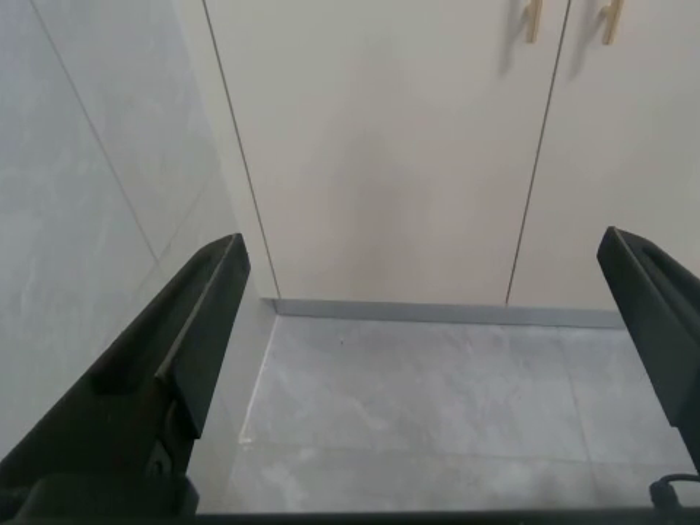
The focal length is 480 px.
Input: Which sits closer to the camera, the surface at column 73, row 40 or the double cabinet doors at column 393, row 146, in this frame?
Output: I'd say the surface at column 73, row 40.
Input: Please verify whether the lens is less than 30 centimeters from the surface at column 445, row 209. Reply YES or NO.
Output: NO
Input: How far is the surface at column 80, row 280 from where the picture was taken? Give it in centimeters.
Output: The camera is 40 centimeters from the surface at column 80, row 280.
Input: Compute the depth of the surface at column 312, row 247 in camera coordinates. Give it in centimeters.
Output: About 74 centimeters.
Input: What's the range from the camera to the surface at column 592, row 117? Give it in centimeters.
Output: Approximately 56 centimeters.
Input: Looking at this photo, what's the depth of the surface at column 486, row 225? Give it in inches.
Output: It's 27 inches away.
